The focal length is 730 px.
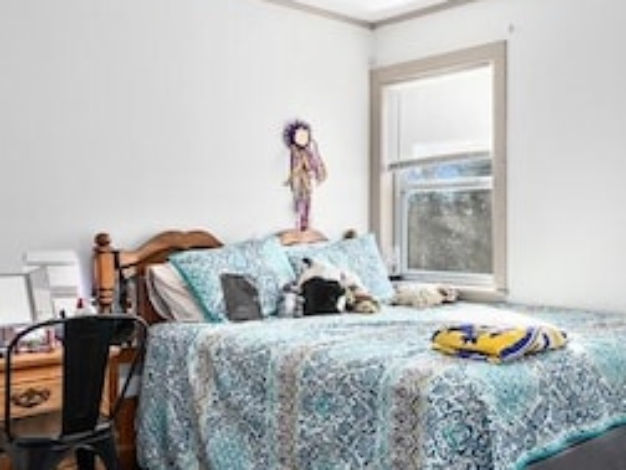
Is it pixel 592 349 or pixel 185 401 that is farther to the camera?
pixel 185 401

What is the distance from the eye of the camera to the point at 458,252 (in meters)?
4.56

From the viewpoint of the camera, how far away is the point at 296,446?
2796mm

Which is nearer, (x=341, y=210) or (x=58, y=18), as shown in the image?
(x=58, y=18)

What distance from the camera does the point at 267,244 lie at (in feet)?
13.6

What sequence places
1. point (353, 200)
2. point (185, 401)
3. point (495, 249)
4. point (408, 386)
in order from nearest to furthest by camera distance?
point (408, 386)
point (185, 401)
point (495, 249)
point (353, 200)

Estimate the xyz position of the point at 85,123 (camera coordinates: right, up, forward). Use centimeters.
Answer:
(-108, 56, 393)

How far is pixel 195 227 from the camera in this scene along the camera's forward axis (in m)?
4.31

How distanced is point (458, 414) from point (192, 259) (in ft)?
6.50

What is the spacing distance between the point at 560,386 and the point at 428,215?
2451 mm

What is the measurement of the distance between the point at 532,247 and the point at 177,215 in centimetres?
198

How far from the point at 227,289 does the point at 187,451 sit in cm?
78

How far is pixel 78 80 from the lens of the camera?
3904 millimetres

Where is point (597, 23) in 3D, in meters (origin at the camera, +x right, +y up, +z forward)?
(1.50, 1.12, 3.60)

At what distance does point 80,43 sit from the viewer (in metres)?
3.91

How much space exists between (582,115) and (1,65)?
2.81 metres

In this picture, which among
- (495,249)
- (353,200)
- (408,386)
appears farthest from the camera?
(353,200)

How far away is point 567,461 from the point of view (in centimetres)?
242

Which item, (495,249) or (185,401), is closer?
(185,401)

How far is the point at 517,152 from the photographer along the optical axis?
159 inches

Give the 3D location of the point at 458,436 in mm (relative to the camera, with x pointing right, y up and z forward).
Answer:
(448, -611, 2164)

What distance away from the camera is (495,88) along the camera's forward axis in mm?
4167

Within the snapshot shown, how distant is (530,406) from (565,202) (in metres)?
1.78
